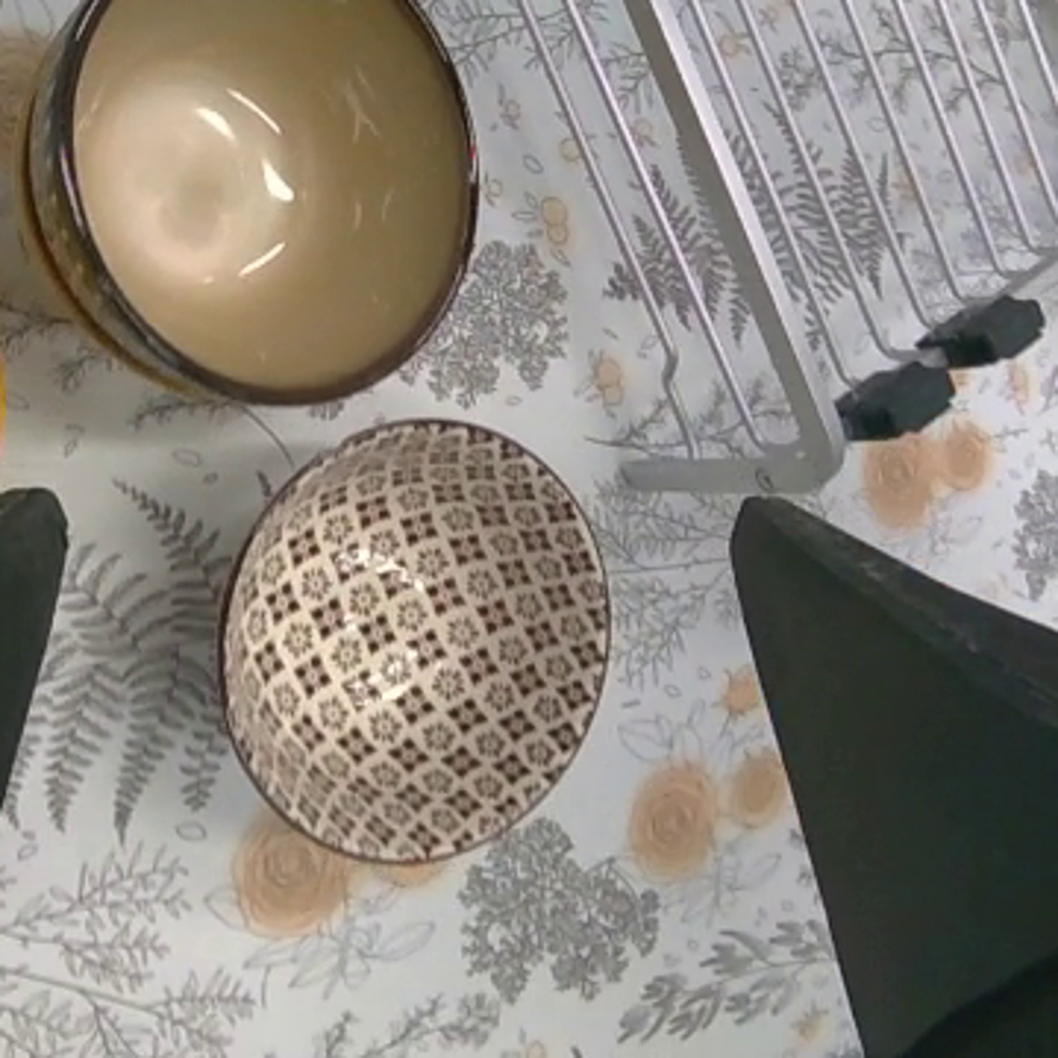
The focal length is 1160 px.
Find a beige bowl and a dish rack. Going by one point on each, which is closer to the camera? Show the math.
Beige bowl: at (418, 618), depth ≈ 35.7 cm
Dish rack: at (921, 92), depth ≈ 48.8 cm
Depths: 35.7 < 48.8
Closer: beige bowl
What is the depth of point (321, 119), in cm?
29.5
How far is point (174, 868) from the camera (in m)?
0.33
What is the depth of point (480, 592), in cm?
35.6
